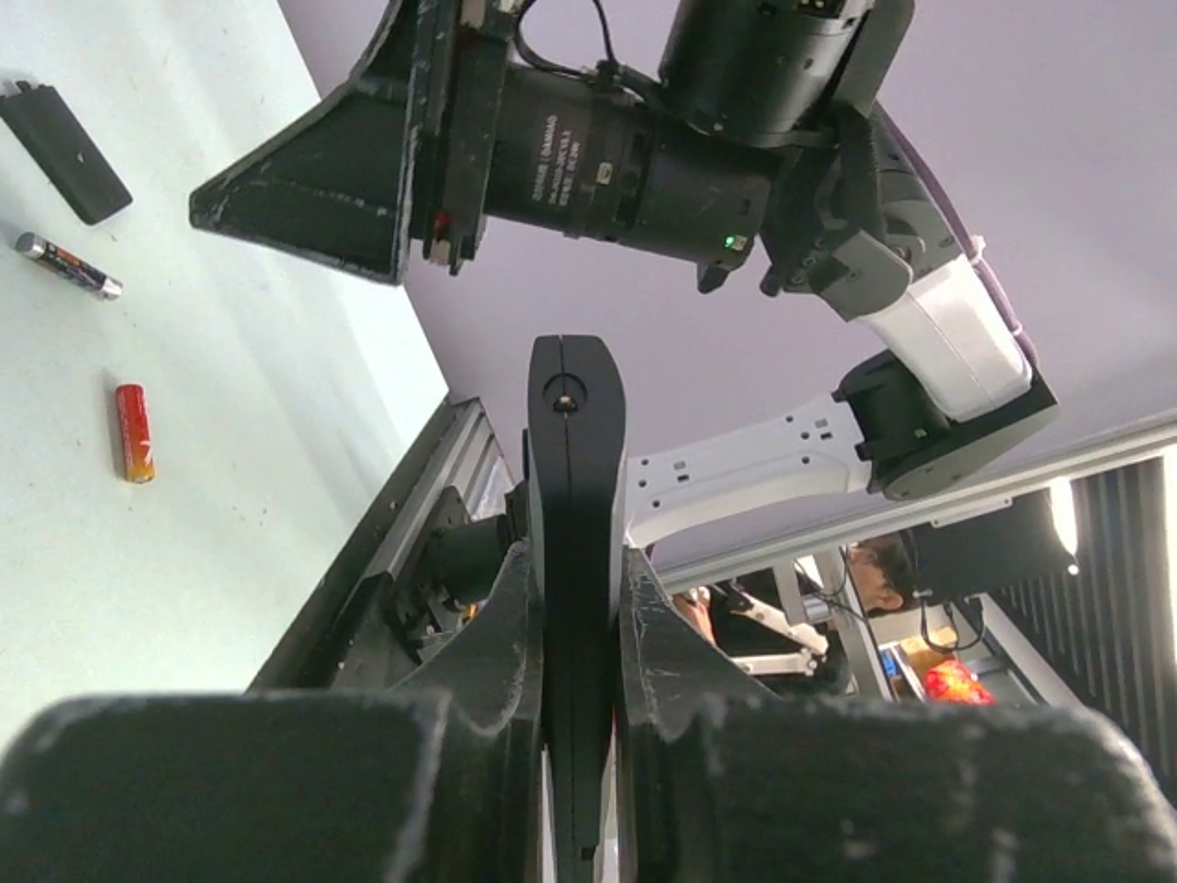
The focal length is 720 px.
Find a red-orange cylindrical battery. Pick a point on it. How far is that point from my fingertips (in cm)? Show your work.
Where the fingertips would meet: pixel (586, 533), depth ≈ 14.9 cm
Red-orange cylindrical battery: pixel (133, 409), depth ≈ 31.2 cm
Forward = object depth − fingertip depth = 31.2 − 14.9 = 16.3 cm
Right of the fingertips ≈ -20.1 cm
Down from the fingertips ≈ -3.4 cm
Straight-line distance = √(forward² + right² + down²) = √(16.3² + (-20.1)² + (-3.4)²) = 26.1 cm
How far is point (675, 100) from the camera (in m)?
0.241
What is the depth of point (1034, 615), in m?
4.350
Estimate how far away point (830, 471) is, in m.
0.497
